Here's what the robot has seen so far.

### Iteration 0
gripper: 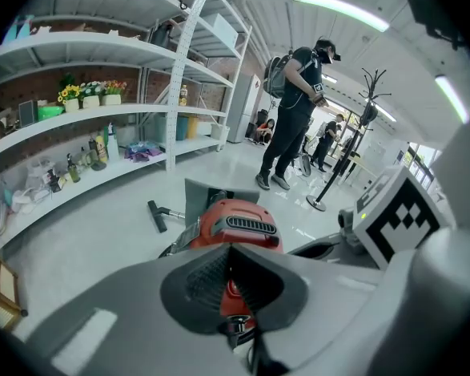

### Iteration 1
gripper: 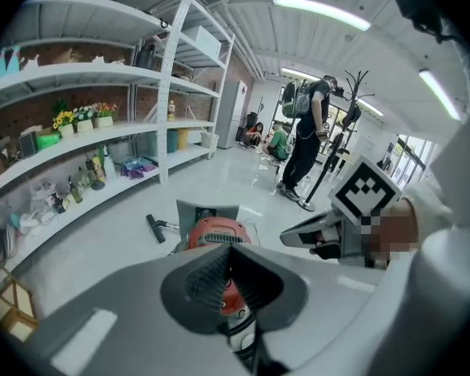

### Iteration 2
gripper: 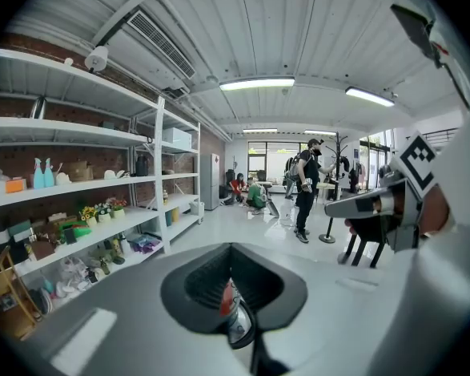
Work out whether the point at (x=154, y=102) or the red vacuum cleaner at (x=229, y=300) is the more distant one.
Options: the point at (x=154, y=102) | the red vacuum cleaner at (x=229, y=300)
the point at (x=154, y=102)
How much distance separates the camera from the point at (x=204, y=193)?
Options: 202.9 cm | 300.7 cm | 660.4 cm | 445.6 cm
300.7 cm
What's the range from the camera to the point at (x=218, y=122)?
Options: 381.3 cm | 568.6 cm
381.3 cm
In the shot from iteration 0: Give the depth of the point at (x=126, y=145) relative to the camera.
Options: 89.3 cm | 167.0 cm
89.3 cm
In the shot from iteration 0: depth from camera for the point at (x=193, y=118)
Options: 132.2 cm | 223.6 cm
132.2 cm
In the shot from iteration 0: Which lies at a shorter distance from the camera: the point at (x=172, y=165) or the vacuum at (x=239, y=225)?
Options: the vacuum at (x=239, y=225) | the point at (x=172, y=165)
the vacuum at (x=239, y=225)
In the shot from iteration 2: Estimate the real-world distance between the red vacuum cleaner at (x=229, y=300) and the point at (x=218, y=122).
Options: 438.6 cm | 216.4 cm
438.6 cm
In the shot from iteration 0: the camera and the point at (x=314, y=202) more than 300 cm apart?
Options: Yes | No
No
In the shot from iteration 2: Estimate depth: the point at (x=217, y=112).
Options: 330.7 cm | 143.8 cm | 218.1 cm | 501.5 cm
330.7 cm
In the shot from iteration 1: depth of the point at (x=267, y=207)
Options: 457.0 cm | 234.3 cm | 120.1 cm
120.1 cm
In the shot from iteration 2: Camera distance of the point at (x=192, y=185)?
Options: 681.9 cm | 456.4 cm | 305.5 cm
305.5 cm
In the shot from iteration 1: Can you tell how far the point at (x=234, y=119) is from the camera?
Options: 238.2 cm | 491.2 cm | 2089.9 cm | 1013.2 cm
238.2 cm
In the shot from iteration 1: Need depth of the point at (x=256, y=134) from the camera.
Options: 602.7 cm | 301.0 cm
301.0 cm
